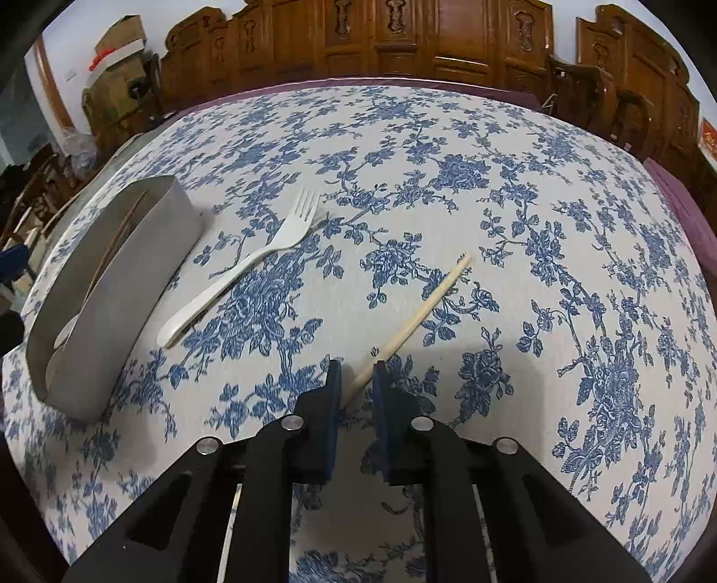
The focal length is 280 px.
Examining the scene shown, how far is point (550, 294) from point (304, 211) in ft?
0.584

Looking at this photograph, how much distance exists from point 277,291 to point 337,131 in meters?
0.222

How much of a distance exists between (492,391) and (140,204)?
0.342m

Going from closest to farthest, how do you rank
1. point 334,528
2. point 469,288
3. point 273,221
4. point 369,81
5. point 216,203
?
point 334,528 → point 469,288 → point 273,221 → point 216,203 → point 369,81

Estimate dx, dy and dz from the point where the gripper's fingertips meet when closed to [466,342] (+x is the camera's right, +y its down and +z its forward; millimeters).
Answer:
(55, -16, 4)

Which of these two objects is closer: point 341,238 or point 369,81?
point 341,238

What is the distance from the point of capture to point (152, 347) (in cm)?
15.2

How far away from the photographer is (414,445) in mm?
73

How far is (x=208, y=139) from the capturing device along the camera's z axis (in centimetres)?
34.2

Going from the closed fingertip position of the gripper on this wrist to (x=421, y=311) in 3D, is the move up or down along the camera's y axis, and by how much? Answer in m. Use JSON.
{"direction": "up", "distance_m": 0.032}

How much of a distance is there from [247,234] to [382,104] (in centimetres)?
28.5

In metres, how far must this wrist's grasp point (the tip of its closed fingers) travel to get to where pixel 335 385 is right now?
0.027

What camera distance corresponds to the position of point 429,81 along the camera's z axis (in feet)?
2.332

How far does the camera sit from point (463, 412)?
0.378ft

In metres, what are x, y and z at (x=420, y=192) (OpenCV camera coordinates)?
(0.049, -0.085, 0.197)

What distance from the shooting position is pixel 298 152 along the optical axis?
256 millimetres

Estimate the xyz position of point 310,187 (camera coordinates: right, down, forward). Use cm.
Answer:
(-3.9, -9.7, 21.6)

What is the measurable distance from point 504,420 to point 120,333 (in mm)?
242

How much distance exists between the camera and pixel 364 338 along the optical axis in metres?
0.141

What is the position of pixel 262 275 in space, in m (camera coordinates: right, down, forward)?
(-0.061, -0.018, 0.171)

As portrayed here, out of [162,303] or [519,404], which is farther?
[162,303]

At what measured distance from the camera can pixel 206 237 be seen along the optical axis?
0.661 ft

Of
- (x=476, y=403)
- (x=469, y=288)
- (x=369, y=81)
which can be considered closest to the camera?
(x=476, y=403)

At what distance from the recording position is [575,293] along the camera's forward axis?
138mm

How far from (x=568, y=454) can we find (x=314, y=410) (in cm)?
12.8

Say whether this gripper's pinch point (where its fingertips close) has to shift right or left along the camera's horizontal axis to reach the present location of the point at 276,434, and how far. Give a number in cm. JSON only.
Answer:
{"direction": "left", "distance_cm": 2.5}

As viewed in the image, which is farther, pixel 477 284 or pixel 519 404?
pixel 477 284
